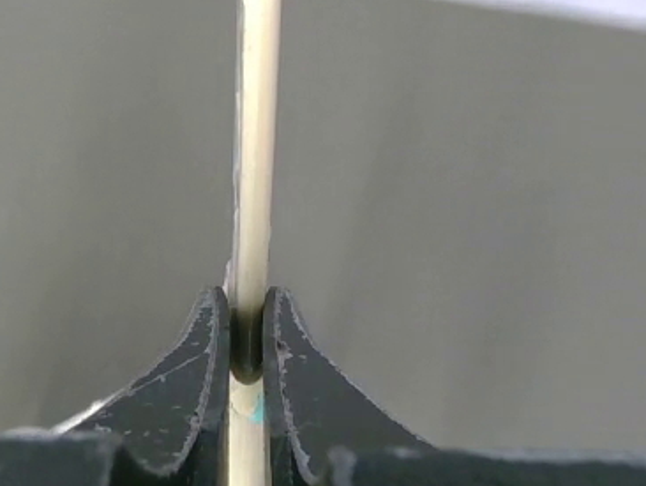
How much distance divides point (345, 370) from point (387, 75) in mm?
164

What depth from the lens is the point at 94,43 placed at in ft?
1.286

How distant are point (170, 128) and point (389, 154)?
123mm

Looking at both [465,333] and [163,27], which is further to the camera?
[163,27]

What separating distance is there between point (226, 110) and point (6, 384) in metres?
0.191

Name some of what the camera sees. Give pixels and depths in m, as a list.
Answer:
- pale utensil (263, 48): 0.130 m

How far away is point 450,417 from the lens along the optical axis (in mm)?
358

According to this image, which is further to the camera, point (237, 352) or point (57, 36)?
point (57, 36)

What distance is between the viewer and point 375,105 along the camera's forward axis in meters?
0.385

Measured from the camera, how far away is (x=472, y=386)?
360 mm

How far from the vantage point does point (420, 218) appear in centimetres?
37.5

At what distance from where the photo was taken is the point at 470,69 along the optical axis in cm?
38.9

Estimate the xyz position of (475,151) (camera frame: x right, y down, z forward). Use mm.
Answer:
(82, -50, 381)

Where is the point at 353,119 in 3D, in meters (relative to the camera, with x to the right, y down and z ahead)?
(0.017, -0.069, 0.384)

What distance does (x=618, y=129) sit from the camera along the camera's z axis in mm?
383

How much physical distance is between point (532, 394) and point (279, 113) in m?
0.200

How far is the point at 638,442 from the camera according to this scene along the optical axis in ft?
1.169
